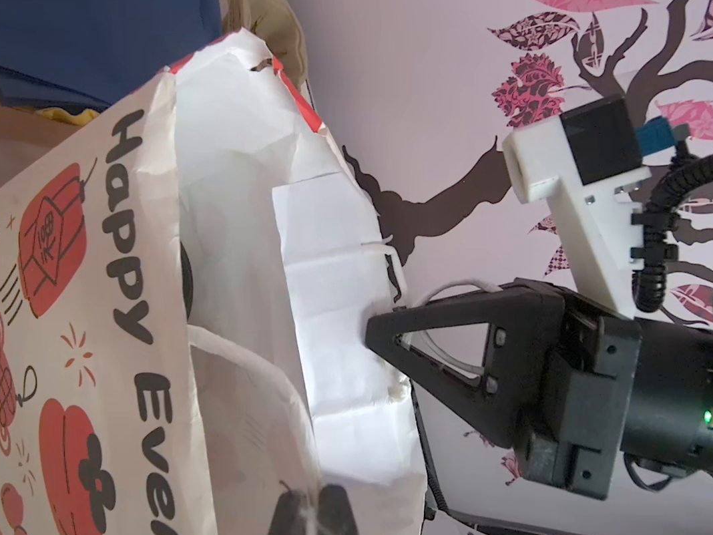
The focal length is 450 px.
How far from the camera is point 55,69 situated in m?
0.28

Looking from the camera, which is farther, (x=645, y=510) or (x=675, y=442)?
(x=645, y=510)

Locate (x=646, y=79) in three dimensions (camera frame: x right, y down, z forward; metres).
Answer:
(0.316, -0.195, 0.533)

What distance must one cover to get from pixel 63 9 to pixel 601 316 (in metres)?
0.39

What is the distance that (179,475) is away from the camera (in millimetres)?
121

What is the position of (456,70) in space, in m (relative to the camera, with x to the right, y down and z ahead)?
(0.129, -0.247, 0.616)

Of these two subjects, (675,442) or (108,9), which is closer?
(675,442)

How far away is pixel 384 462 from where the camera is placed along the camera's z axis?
0.24 m

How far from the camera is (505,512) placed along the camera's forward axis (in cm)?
76.8

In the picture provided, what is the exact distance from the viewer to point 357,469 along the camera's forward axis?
0.770 feet

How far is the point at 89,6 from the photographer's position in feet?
1.06

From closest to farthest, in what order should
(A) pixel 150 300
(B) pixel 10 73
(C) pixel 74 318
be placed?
1. (A) pixel 150 300
2. (C) pixel 74 318
3. (B) pixel 10 73

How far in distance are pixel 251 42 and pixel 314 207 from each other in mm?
75

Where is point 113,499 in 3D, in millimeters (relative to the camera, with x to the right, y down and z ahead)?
(-81, 72, 142)

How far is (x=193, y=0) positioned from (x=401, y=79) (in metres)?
0.33

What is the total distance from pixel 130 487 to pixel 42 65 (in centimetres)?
27.7

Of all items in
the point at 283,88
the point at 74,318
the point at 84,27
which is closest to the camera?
the point at 74,318

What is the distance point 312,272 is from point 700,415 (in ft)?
0.55

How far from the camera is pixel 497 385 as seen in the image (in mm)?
212

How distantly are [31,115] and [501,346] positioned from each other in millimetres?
314

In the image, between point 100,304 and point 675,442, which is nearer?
point 100,304

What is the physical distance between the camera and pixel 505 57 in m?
0.59

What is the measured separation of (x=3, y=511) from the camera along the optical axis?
211 mm
